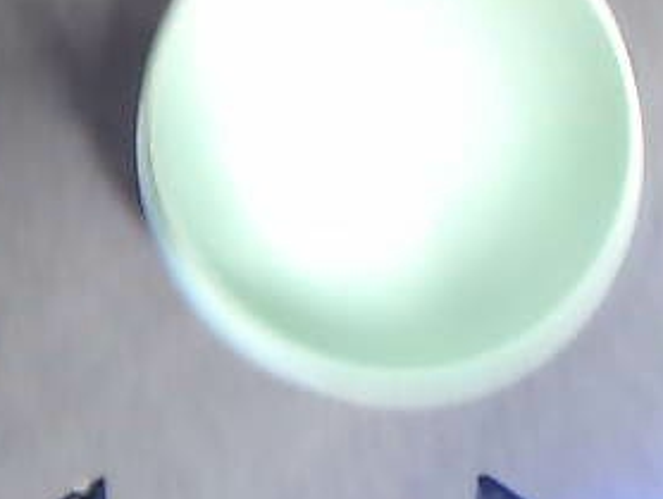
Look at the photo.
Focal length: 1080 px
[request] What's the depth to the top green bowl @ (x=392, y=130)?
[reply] The distance from the camera to the top green bowl @ (x=392, y=130) is 375mm.
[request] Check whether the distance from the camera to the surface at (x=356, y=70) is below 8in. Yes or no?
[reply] no
